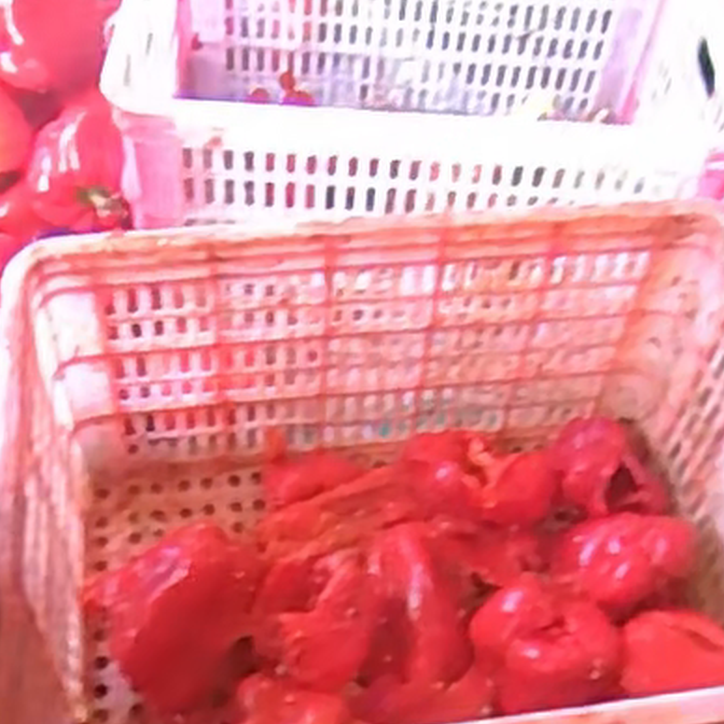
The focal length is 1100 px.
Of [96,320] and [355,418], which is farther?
[355,418]

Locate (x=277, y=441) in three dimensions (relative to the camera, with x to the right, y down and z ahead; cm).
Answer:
(-7.1, 6.6, 93.6)

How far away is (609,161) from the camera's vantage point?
2.767 ft

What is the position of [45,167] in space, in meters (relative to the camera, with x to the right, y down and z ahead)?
(-0.263, -0.162, 0.908)

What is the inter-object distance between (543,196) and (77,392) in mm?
389

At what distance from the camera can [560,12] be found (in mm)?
1126

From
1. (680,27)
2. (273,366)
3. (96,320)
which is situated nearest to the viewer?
(96,320)

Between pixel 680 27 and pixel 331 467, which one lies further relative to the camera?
pixel 680 27

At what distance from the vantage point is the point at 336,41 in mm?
1160

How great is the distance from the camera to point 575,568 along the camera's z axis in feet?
2.87

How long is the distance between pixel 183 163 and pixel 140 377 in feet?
0.55

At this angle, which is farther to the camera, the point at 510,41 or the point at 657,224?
the point at 510,41

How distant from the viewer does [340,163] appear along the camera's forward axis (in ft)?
2.76

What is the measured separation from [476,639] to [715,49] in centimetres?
59.0

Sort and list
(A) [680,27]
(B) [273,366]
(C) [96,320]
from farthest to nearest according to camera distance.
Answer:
(A) [680,27]
(B) [273,366]
(C) [96,320]

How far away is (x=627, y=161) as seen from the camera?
0.84 m

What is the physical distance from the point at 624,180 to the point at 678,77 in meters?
0.38

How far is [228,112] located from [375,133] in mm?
111

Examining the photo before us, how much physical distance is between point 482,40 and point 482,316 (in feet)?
1.41

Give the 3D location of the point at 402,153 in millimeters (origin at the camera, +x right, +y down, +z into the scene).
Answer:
(31, -159, 837)

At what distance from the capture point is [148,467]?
3.080ft

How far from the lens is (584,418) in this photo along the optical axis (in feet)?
3.15

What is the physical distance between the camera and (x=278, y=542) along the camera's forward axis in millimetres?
860
